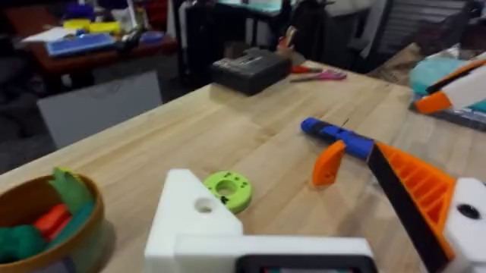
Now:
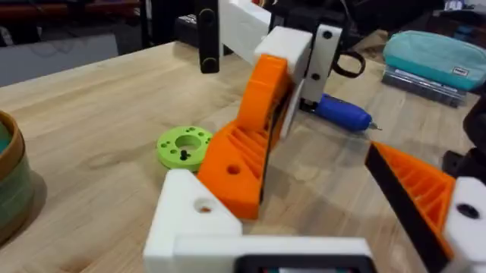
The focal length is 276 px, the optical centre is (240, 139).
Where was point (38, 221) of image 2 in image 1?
[113, 262]
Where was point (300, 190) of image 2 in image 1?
[327, 229]
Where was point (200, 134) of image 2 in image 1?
[235, 179]
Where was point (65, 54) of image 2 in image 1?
[115, 94]
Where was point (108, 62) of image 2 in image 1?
[156, 111]
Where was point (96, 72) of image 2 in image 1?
[146, 122]
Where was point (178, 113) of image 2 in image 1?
[216, 157]
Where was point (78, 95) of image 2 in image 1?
[133, 146]
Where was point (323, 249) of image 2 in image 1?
on the gripper
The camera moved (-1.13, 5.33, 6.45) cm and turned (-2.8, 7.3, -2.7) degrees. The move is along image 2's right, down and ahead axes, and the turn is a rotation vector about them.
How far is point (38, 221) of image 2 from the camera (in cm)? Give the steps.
Same point in image 1: (113, 262)
Lens distortion: small
Without the rotation = (113, 262) rotated by (2.8, -7.3, 2.7) degrees = (65, 247)
Shift in x = 65 - 38 = 27 px
Pixels from centre = 65 - 240 = -175 px
Depth = (focal length × move right - pixels from centre × move ahead) / shift = (276 × (-1.13) - (-175) × 6.45) / 27 = (-311.88 - (-1128.75)) / 27 = 816.87 / 27 = 30.3 cm
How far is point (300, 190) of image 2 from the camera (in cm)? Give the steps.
Same point in image 1: (327, 229)
Lens distortion: small
Without the rotation = (327, 229) rotated by (2.8, -7.3, 2.7) degrees = (285, 215)
Shift in y = 215 - 190 = 25 px
Pixels from centre = 215 - 139 = 76 px
Depth = (focal length × move down - pixels from centre × move ahead) / shift = (276 × 5.33 - 76 × 6.45) / 25 = (1471.08 - 490.2) / 25 = 980.88 / 25 = 39.2 cm
